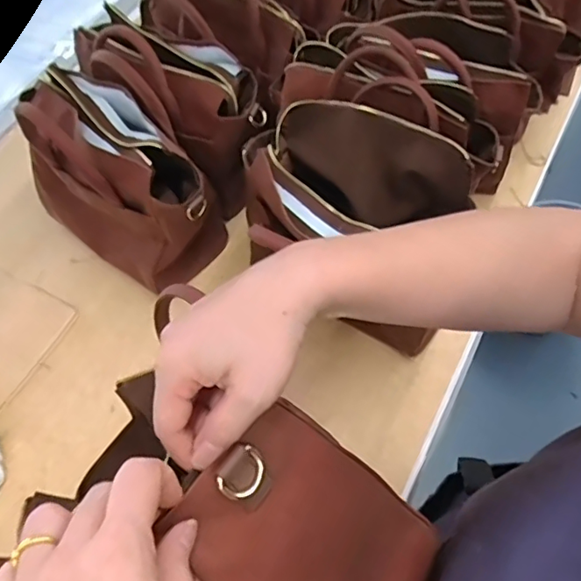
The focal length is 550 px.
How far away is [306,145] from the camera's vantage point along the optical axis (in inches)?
24.24

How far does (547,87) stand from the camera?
2.343 ft

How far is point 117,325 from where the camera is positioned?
692mm

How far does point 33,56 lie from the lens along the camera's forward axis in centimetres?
102.6

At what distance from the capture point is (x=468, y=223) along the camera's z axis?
0.325 metres

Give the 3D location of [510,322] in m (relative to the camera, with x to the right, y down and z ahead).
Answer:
(0.132, 0.019, 0.325)

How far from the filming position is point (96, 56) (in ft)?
1.910

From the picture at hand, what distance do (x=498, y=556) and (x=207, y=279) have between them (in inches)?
21.62

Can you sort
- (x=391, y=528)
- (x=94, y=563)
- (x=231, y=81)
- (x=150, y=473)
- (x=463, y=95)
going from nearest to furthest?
1. (x=94, y=563)
2. (x=150, y=473)
3. (x=391, y=528)
4. (x=463, y=95)
5. (x=231, y=81)

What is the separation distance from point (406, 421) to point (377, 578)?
0.288 metres

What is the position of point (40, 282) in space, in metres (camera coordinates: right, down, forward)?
(-0.328, -0.011, 0.728)

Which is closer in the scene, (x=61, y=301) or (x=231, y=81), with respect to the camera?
(x=231, y=81)

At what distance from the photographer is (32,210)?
30.85 inches

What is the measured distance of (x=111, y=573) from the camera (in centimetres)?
22.0

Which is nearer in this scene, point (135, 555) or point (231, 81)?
point (135, 555)

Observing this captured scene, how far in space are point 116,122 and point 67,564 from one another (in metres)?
0.526

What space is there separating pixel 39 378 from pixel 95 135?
0.975 feet

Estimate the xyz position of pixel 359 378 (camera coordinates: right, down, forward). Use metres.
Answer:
(0.082, 0.103, 0.645)

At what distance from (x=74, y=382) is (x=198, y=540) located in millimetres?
425

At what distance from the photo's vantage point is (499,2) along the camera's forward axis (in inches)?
25.02

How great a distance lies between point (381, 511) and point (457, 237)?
0.185 meters

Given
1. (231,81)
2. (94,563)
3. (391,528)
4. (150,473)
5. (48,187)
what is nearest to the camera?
(94,563)

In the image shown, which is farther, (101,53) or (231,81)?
(231,81)
